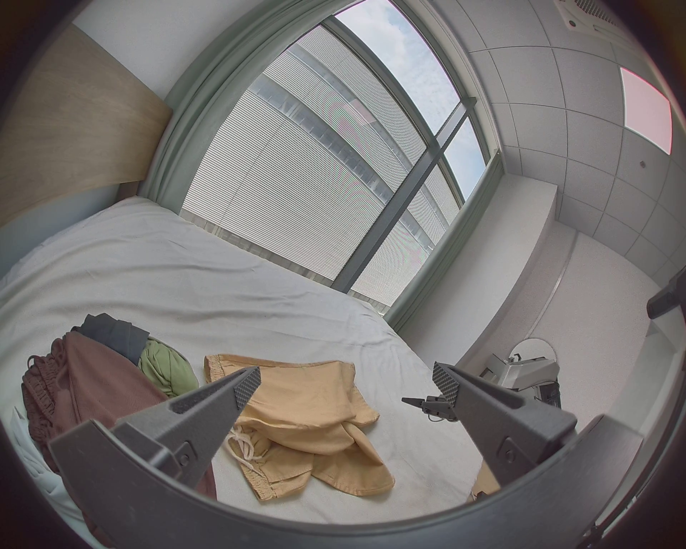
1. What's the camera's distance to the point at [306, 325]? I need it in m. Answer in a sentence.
The point at [306, 325] is at a depth of 0.755 m.
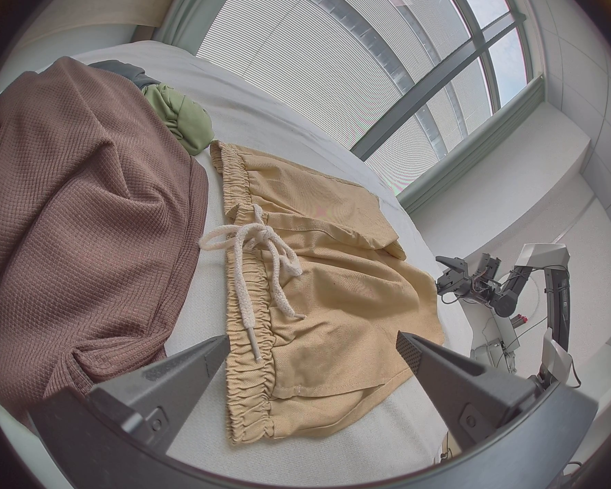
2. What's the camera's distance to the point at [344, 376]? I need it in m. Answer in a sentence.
The point at [344, 376] is at a depth of 0.129 m.
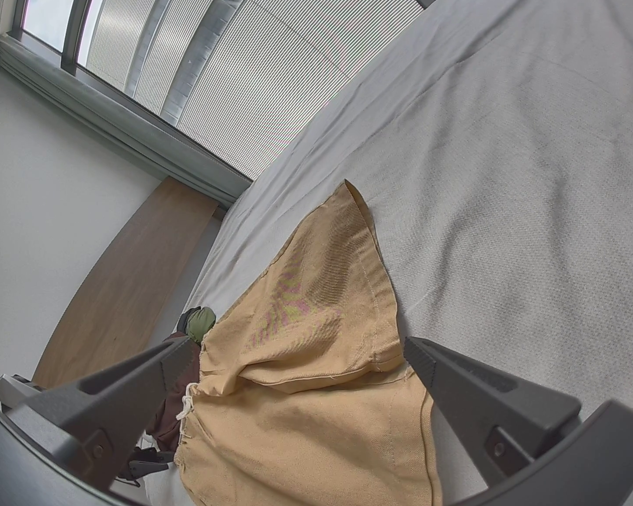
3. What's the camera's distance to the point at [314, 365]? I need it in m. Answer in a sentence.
The point at [314, 365] is at a depth of 0.191 m.
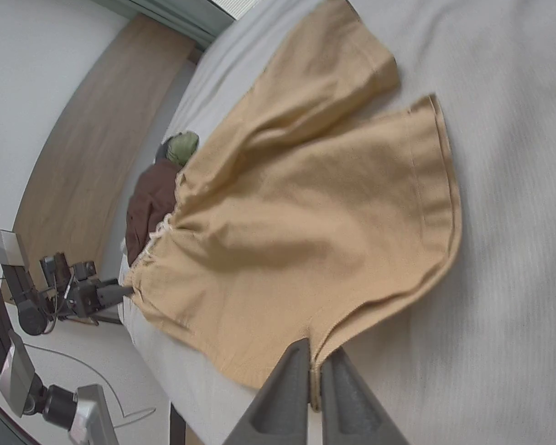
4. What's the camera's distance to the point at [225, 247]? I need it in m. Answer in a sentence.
The point at [225, 247] is at a depth of 0.243 m.
